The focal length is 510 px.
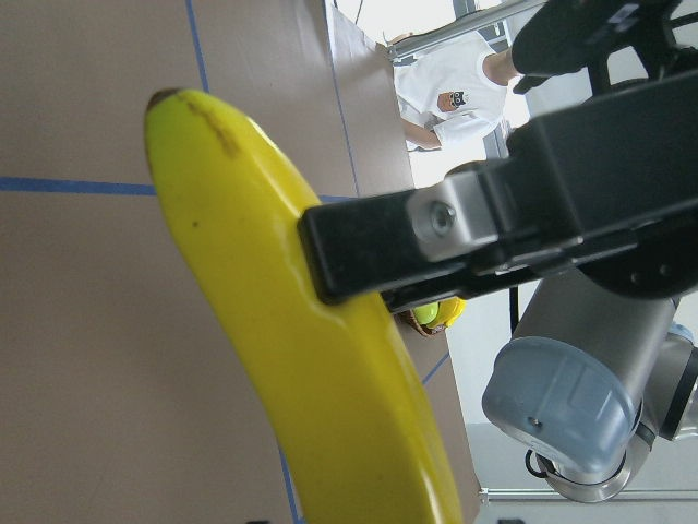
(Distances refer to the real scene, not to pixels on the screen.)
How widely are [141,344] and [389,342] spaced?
0.361 meters

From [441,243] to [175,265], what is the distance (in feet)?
1.369

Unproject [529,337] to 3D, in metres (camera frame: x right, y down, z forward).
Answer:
(0.116, 0.047, 0.325)

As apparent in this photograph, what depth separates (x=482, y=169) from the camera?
124mm

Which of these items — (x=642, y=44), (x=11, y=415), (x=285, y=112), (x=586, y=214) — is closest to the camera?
(x=586, y=214)

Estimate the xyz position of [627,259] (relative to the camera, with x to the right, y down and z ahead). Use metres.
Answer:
(0.101, -0.002, 0.184)

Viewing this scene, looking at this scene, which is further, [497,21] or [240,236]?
[497,21]

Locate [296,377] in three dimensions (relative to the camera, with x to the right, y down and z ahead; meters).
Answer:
(-0.014, 0.029, 0.130)

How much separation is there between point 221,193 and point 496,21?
4.107 feet

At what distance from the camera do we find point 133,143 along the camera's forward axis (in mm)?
473

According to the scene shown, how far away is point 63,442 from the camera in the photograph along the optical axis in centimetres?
36.4

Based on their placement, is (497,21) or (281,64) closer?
(281,64)

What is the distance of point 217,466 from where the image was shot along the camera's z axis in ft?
1.630

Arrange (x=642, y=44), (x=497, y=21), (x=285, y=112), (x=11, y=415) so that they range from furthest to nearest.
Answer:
(x=497, y=21) > (x=285, y=112) > (x=11, y=415) > (x=642, y=44)

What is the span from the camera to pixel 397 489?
0.129 m

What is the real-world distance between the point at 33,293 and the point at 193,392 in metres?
0.178

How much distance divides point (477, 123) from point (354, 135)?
1.301 m

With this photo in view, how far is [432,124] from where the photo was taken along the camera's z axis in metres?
2.183

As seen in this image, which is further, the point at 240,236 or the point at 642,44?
the point at 642,44

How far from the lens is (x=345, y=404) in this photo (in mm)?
130

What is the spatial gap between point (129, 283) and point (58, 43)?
0.680 ft

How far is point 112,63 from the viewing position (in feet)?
1.531

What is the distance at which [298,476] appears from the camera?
0.135m
